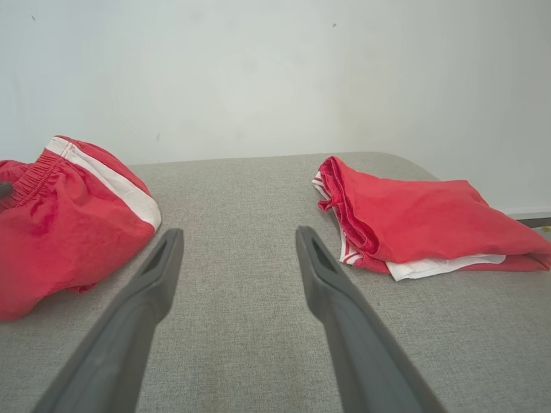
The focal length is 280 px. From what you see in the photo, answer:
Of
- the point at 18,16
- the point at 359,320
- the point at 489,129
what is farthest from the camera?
the point at 489,129

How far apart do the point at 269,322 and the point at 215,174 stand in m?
0.264

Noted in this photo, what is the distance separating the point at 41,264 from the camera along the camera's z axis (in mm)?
193

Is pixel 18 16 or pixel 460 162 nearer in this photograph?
pixel 18 16

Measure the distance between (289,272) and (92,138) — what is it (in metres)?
0.585

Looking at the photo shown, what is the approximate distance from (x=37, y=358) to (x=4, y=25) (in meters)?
0.646

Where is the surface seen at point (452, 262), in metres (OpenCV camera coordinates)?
(0.162, 0.052, 0.266)

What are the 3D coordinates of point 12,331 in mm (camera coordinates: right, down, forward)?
(-211, 100, 194)

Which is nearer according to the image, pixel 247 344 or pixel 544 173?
pixel 247 344

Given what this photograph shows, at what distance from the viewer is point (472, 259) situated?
26.8 centimetres

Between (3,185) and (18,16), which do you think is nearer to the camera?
(3,185)

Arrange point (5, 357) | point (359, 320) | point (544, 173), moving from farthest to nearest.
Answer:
point (544, 173)
point (5, 357)
point (359, 320)

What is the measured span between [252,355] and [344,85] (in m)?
0.582

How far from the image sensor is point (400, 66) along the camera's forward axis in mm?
619

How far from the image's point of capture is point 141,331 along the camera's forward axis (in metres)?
0.067

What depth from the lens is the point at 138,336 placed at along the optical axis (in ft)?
0.211

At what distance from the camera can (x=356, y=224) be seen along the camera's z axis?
10.72 inches

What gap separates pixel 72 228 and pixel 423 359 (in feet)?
0.940

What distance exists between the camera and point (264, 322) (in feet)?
0.710

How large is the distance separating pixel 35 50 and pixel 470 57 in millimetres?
879

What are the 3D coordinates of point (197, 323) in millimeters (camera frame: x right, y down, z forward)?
(-62, 93, 212)

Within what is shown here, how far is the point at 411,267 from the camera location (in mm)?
254

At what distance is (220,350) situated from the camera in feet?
0.646
